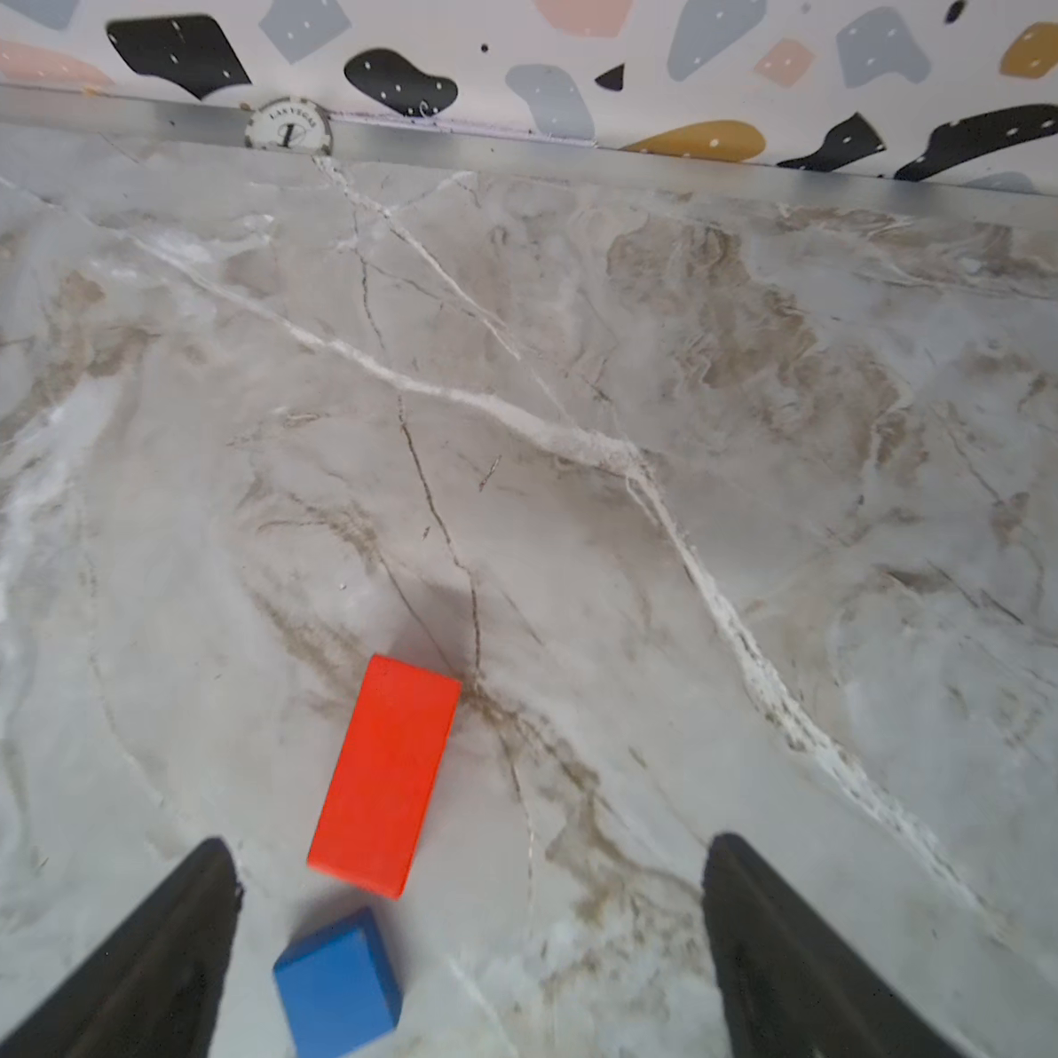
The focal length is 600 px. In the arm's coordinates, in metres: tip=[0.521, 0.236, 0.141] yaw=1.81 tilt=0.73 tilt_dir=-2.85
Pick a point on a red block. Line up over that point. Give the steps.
Red block: at (405, 707)
Where the gripper would land: (484, 776)
Gap right in the picture ≈ -0.024 m
Gap up in the picture ≈ 0.021 m
Picture right, in the arm's axes = (cos(yaw), sin(yaw)) = (cos(1.81), sin(1.81)) = (-0.237, 0.972)
Picture up, in the arm's axes = (-sin(yaw), cos(yaw)) = (-0.972, -0.237)
Move = gap right · picture right + gap up · picture up = -0.024 · (-0.237, 0.972) + 0.021 · (-0.972, -0.237) = (-0.015, -0.028) m
Target = tip + move = (0.521, 0.236) + (-0.015, -0.028) = (0.506, 0.208) m
Length of the move = √((-0.015)² + (-0.028)²) = 0.032 m
Lined up before the move (within 0.02 m)? 0.032 ≥ 0.02, so no
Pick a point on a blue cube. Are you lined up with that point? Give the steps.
Blue cube: at (334, 974)
Where the gripper would land: (484, 776)
Gap right in the picture ≈ -0.047 m
Gap up in the picture ≈ -0.051 m
Picture right, in the arm's axes = (cos(yaw), sin(yaw)) = (cos(1.81), sin(1.81)) = (-0.237, 0.972)
Picture up, in the arm's axes = (-sin(yaw), cos(yaw)) = (-0.972, -0.237)
Move = gap right · picture right + gap up · picture up = -0.047 · (-0.237, 0.972) + (-0.051) · (-0.972, -0.237) = (0.061, -0.034) m
Target = tip + move = (0.521, 0.236) + (0.061, -0.034) = (0.582, 0.202) m
Length of the move = √(0.061² + (-0.034)²) = 0.070 m
Lined up (within 0.02 m)? 0.070 ≥ 0.02, so no
